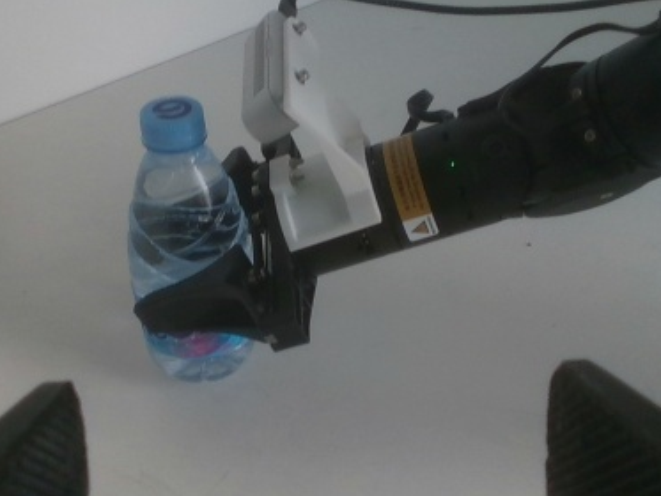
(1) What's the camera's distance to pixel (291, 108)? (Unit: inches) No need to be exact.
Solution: approximately 13 in
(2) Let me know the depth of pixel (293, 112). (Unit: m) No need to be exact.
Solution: approximately 0.34 m
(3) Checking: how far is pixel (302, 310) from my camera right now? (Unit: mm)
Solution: approximately 398 mm
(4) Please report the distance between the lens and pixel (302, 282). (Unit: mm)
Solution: approximately 396 mm
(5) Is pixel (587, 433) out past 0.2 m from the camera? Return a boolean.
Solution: false
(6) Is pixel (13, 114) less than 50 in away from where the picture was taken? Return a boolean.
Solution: true
